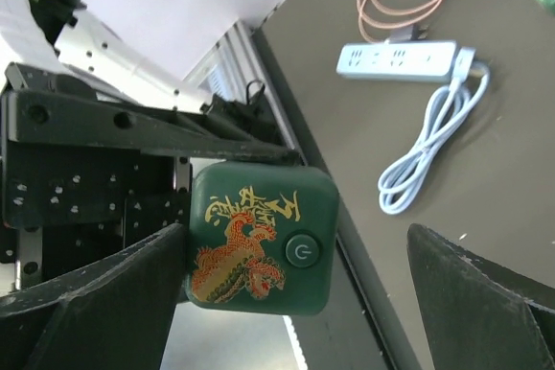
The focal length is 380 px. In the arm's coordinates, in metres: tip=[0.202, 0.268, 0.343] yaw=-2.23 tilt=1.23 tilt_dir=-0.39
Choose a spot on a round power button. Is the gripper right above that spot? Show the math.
Round power button: at (301, 248)
Where the gripper would land: (297, 231)
Error right in the image: about 0.006 m
Error up in the image: about -0.007 m
Image right, in the arm's axes = (cos(yaw), sin(yaw)) = (cos(-2.23), sin(-2.23)) = (-0.612, -0.790)
Image up, in the arm's axes = (-sin(yaw), cos(yaw)) = (0.790, -0.612)
Move = error right * image right + error up * image up = 0.006 * (-0.612, -0.790) + (-0.007) * (0.790, -0.612) = (-0.009, 0.000) m
Target = tip + move = (0.202, 0.268) + (-0.009, 0.000) = (0.193, 0.268) m
Length of the move = sqrt((-0.009)^2 + 0.000^2) = 0.009 m
Lined up (within 0.02 m)? 0.009 < 0.02, so yes
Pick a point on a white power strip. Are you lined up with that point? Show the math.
White power strip: at (414, 61)
Where the gripper would land: (297, 231)
Error right in the image: about -0.050 m, after correcting for the viewing angle (in raw pixels, the point is right of the landing spot)
Error up in the image: about 0.259 m
Image right, in the arm's axes = (cos(yaw), sin(yaw)) = (cos(-2.23), sin(-2.23)) = (-0.612, -0.790)
Image up, in the arm's axes = (-sin(yaw), cos(yaw)) = (0.790, -0.612)
Move = error right * image right + error up * image up = -0.050 * (-0.612, -0.790) + 0.259 * (0.790, -0.612) = (0.235, -0.119) m
Target = tip + move = (0.202, 0.268) + (0.235, -0.119) = (0.437, 0.149) m
Length of the move = sqrt(0.235^2 + (-0.119)^2) = 0.263 m
Lined up (within 0.02 m)? 0.263 >= 0.02, so no
